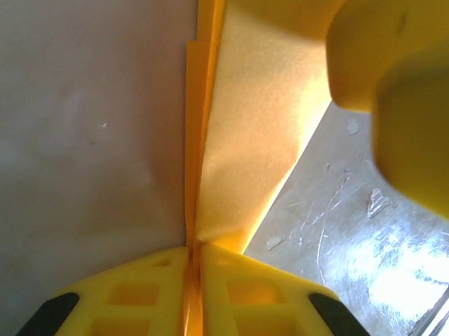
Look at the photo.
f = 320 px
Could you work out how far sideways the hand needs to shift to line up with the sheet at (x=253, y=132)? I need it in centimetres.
Right by 1.7 centimetres
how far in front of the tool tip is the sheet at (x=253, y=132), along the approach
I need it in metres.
0.015 metres
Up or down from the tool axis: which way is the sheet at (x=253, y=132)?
Up
